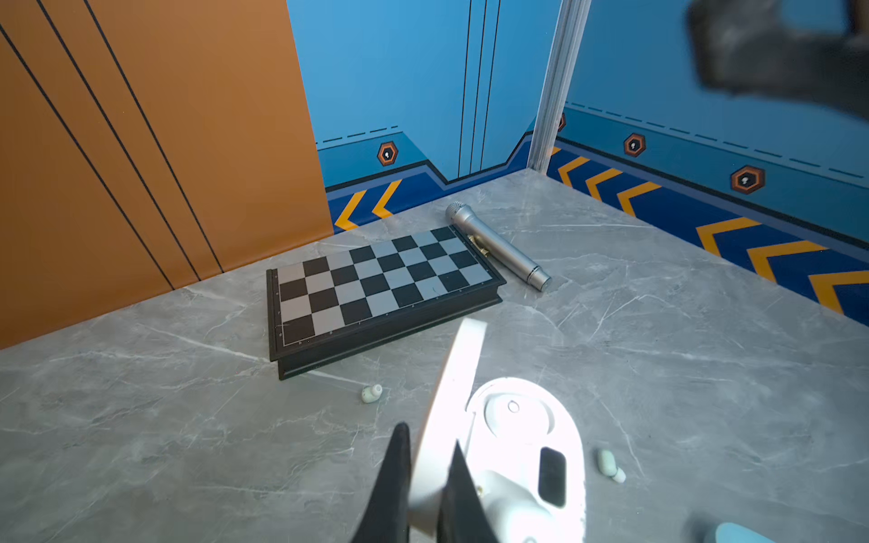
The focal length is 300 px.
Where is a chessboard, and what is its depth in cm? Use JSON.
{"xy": [348, 300], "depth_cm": 40.8}
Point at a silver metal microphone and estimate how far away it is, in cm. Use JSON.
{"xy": [523, 266], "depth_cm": 48.3}
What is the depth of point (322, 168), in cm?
54.1
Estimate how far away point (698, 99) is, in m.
0.552
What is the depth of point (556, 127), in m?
0.786
